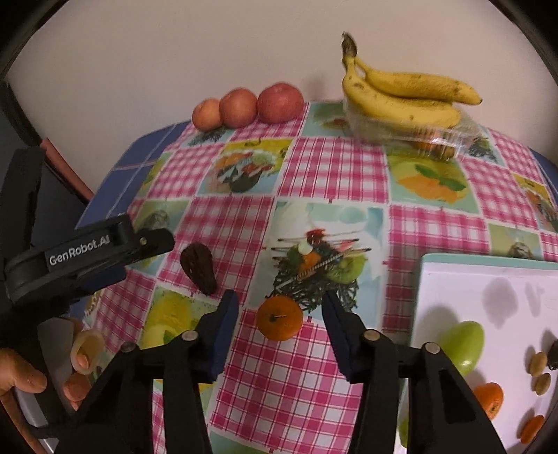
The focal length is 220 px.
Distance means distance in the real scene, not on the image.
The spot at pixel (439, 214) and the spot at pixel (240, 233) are 216 mm apart.
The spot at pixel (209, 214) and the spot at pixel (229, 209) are 29 mm apart.
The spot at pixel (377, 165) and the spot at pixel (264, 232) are 157 mm apart.
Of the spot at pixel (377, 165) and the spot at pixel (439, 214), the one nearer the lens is the spot at pixel (439, 214).
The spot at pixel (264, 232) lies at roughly 222 mm from the camera.
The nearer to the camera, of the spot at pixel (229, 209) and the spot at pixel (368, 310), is the spot at pixel (368, 310).
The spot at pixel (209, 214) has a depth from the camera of 256 mm.
